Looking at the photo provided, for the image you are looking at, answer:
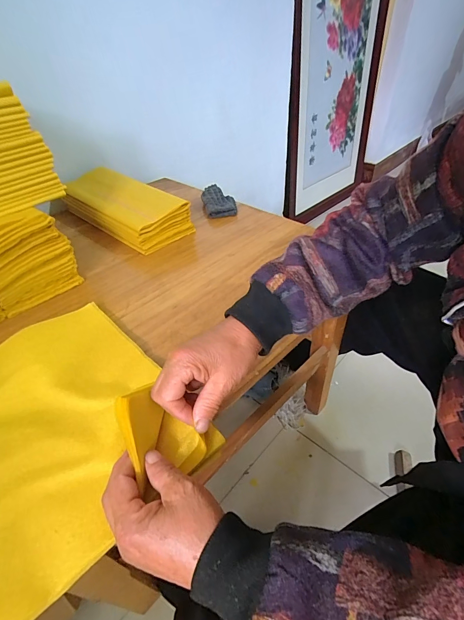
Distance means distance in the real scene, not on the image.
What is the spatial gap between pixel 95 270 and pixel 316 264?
412mm

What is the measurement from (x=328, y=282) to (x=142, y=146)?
0.819 m

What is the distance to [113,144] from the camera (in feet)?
2.819

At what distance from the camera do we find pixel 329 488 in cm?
68.0

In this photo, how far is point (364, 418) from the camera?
787mm

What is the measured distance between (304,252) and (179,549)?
0.273 meters

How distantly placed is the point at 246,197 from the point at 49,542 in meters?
1.326

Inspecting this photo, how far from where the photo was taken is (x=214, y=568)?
197 millimetres

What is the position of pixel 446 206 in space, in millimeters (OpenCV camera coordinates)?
(174, -83, 253)

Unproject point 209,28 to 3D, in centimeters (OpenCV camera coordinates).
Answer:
(-4.5, -58.3, 68.7)

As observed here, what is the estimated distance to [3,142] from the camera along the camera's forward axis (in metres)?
0.435

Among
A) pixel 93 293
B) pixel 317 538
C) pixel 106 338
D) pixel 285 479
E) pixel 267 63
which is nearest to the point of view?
pixel 317 538

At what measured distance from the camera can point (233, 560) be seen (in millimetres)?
199

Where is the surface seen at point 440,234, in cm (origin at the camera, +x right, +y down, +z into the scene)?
(18.1, -6.5, 27.0)

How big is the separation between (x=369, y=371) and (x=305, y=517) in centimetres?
40.7

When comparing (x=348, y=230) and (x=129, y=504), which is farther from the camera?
(x=348, y=230)

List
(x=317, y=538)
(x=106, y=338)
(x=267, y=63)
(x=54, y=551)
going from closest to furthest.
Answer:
(x=317, y=538), (x=54, y=551), (x=106, y=338), (x=267, y=63)

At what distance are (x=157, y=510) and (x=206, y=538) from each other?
0.042 meters

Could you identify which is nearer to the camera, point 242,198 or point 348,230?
point 348,230

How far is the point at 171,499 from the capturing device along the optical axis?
0.229 metres

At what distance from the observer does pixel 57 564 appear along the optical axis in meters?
0.234

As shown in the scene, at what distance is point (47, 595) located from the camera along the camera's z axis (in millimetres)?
221

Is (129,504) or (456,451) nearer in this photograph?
(129,504)
